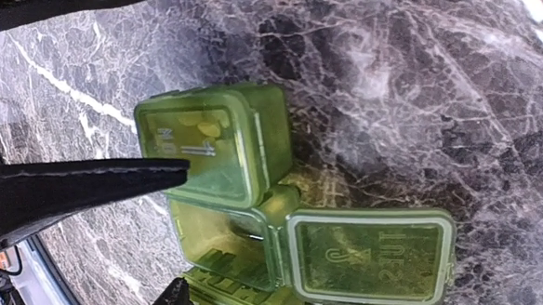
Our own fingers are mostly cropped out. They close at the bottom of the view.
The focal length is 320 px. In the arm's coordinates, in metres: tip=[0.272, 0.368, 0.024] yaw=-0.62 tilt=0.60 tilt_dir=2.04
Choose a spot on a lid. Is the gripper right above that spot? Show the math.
Lid: at (370, 258)
Spot straight below the gripper: (260, 292)
Gap right in the picture ~ 0.033 m
Gap up in the picture ~ 0.027 m
Picture right, in the arm's axes = (cos(yaw), sin(yaw)) = (cos(-0.62), sin(-0.62)) = (0.814, -0.581)
Picture up, in the arm's axes = (-sin(yaw), cos(yaw)) = (0.581, 0.814)
Move = gap right * picture right + gap up * picture up = 0.033 * (0.814, -0.581) + 0.027 * (0.581, 0.814) = (0.043, 0.003) m
Goal = tip + move = (0.272, 0.368) + (0.043, 0.003) = (0.315, 0.371) m
Length of the move = sqrt(0.043**2 + 0.003**2) = 0.043 m
Lined up (within 0.02 m)? 0.043 >= 0.02, so no
